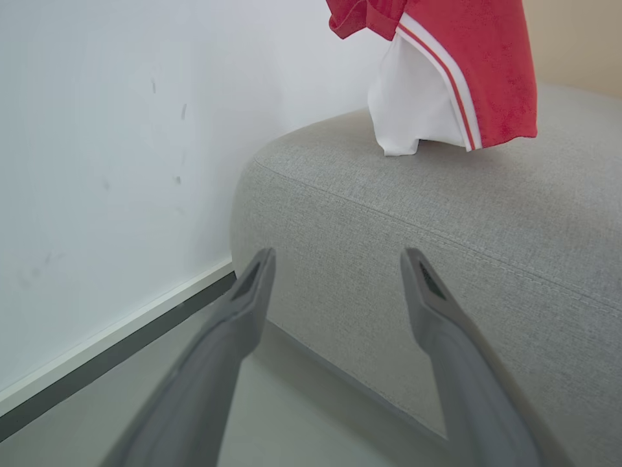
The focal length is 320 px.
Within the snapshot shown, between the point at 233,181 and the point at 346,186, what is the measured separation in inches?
11.84

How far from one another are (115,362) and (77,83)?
1.288 feet

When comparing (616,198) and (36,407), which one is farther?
(36,407)

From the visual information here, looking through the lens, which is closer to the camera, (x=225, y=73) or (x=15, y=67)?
(x=15, y=67)

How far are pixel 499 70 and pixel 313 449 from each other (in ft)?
1.573

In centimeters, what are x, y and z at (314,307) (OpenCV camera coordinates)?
(0.5, 8.4, 35.4)

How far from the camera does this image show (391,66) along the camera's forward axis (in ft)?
0.973

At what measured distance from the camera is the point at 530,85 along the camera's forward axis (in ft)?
0.837

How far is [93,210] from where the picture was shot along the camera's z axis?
0.408m

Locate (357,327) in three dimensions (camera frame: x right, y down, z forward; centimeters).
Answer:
(4.9, 9.9, 32.2)

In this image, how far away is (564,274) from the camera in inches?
8.73

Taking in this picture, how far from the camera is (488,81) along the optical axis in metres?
0.261

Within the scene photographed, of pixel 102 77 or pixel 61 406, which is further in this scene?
pixel 61 406

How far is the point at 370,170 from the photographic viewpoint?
32.0 centimetres

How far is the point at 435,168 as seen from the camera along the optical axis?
312 mm

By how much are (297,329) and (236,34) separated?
1.389 ft

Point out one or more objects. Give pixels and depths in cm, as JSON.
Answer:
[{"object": "white wall", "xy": [51, 163], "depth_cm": 35.7}, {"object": "grey seat", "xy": [504, 272], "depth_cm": 23.7}]

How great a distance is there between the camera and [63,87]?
342 mm
